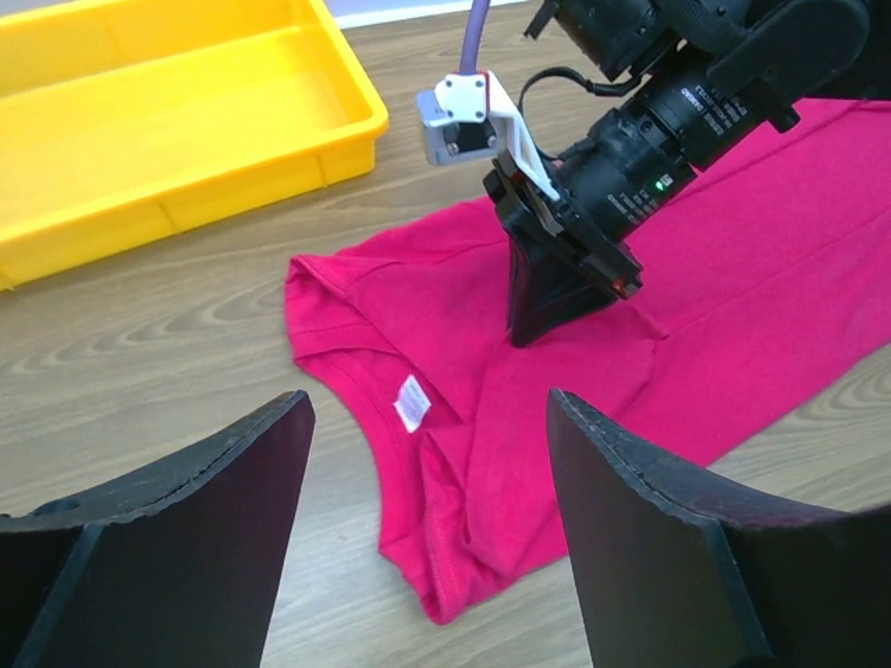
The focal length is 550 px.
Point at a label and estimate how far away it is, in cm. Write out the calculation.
Location: (412, 404)
Edge pixels: (401, 387), (421, 420)
Span in pixels = √((421 − 401)² + (420 − 387)²) = 39 px
Real span ≈ 2.6 cm
Depth = focal length × real span ÷ span in pixels = 550 × 2.6 ÷ 39 = 36.7 cm
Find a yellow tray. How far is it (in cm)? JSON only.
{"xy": [159, 118], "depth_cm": 49.5}
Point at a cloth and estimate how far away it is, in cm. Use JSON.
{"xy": [762, 299], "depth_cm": 43.3}
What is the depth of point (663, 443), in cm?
37.4
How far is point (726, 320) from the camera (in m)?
0.423
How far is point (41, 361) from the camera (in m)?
0.388
